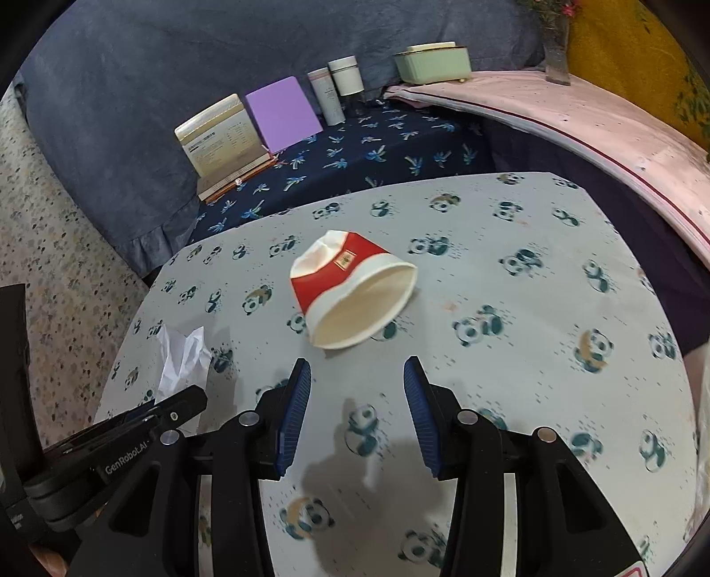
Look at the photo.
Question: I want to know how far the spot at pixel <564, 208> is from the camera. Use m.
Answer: Roughly 0.217 m

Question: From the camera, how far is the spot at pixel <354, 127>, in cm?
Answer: Roughly 63.5 cm

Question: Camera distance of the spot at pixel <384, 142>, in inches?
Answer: Roughly 20.0 in

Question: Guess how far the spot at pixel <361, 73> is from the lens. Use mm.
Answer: Roughly 626 mm

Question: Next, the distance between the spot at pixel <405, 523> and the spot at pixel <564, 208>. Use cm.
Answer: Roughly 30.9 cm

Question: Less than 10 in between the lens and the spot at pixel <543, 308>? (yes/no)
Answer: Yes

